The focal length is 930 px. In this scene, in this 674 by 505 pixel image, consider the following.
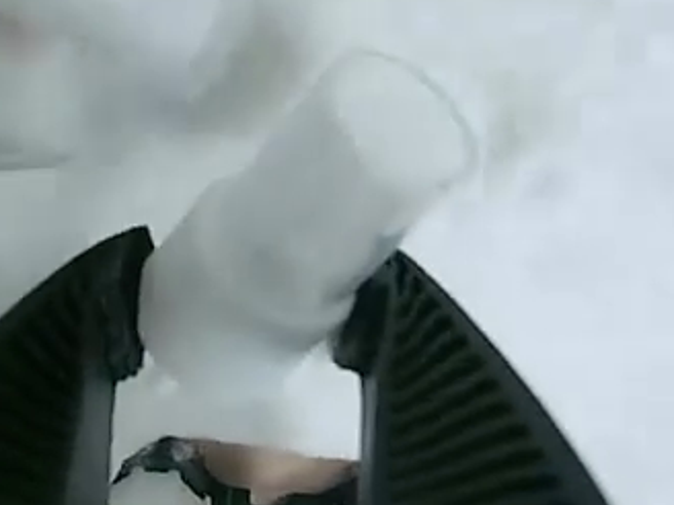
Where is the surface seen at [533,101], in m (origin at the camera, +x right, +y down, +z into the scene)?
(0.028, -0.022, 0.135)

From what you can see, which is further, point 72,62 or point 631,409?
point 631,409

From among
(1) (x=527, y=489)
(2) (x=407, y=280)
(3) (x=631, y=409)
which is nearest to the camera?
(1) (x=527, y=489)

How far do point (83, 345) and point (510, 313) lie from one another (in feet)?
0.287

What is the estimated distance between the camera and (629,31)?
126mm

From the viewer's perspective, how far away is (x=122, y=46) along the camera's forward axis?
0.418ft

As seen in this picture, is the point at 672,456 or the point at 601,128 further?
the point at 672,456

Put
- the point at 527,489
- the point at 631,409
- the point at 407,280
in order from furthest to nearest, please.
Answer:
the point at 631,409 > the point at 407,280 > the point at 527,489

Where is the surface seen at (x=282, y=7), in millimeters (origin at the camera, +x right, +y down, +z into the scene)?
(-7, -33, 123)

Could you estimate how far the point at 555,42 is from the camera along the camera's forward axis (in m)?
0.127

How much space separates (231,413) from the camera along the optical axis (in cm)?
20.2

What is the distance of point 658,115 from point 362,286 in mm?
50

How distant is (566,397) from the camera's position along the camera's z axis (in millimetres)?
191

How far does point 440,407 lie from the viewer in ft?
0.339

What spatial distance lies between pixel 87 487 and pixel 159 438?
0.365 ft

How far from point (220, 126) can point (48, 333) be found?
0.044 m

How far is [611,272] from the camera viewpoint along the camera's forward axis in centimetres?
16.3

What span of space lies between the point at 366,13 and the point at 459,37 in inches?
0.52

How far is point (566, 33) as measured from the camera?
0.414 ft

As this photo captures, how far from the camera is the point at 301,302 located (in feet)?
0.403

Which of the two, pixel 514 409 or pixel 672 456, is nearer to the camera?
pixel 514 409

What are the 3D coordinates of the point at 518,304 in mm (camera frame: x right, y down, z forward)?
(32, 9, 170)

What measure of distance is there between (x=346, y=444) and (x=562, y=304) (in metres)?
0.063
